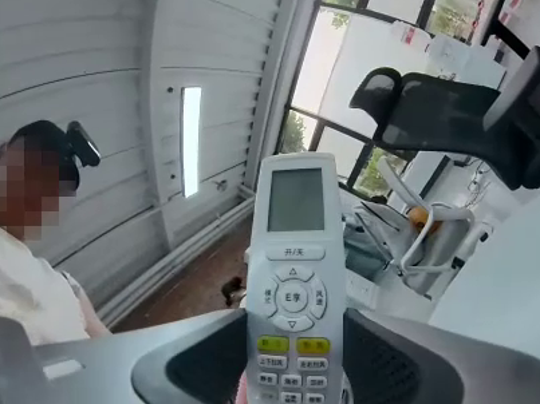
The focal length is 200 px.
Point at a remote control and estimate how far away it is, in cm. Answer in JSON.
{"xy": [295, 280], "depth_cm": 9.6}
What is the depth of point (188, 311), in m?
2.185
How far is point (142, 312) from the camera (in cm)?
195.2
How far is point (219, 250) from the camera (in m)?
3.056
